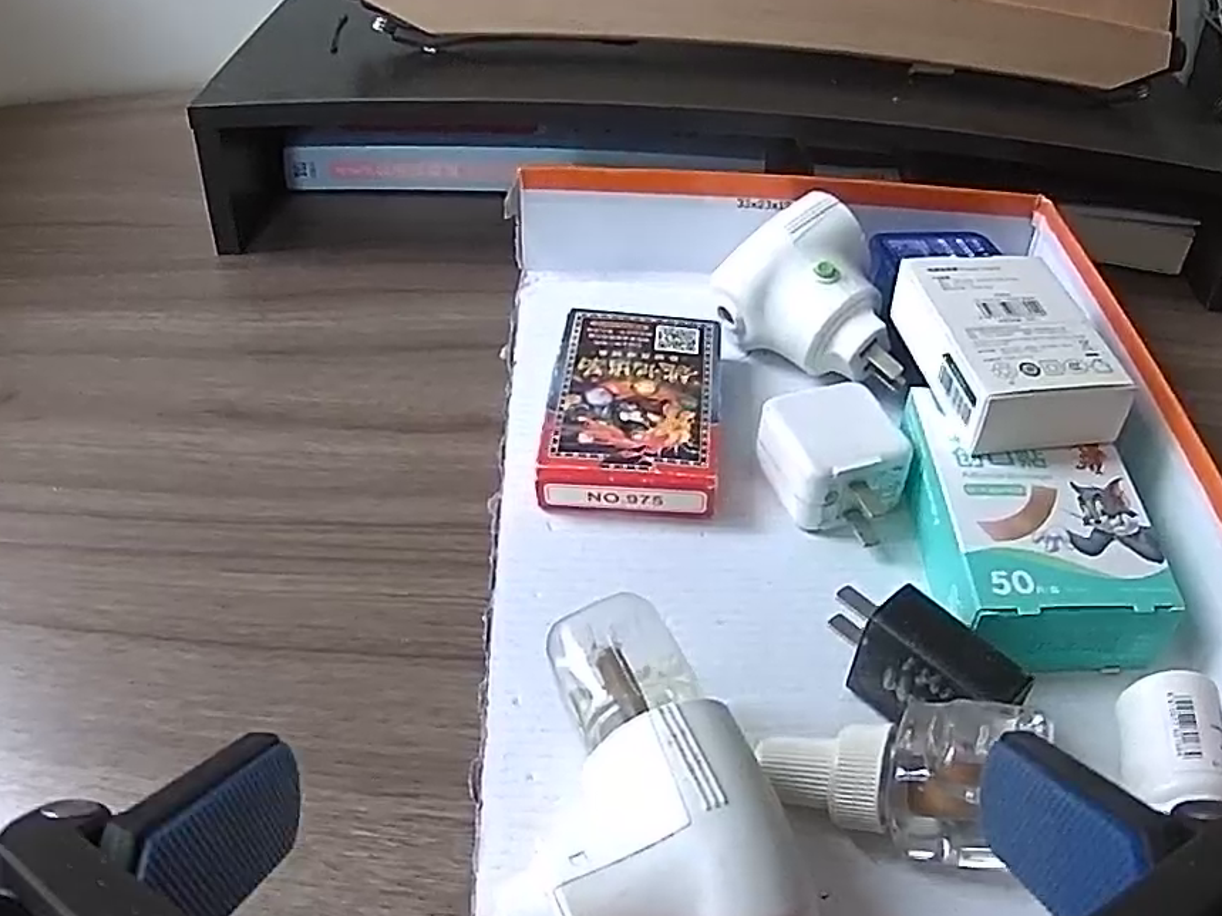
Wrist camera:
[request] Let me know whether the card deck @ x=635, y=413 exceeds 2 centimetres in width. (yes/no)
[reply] Yes
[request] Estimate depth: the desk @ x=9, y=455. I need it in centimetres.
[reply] Approximately 35.4 centimetres.
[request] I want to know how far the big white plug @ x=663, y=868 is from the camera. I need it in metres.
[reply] Looks like 0.208 metres.
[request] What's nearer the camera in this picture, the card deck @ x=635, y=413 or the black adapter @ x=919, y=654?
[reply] Going with the black adapter.
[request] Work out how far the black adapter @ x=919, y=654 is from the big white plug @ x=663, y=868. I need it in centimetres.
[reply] Around 9.7 centimetres, point to point.
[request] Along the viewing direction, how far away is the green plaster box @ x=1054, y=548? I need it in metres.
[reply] 0.298 metres from the camera.
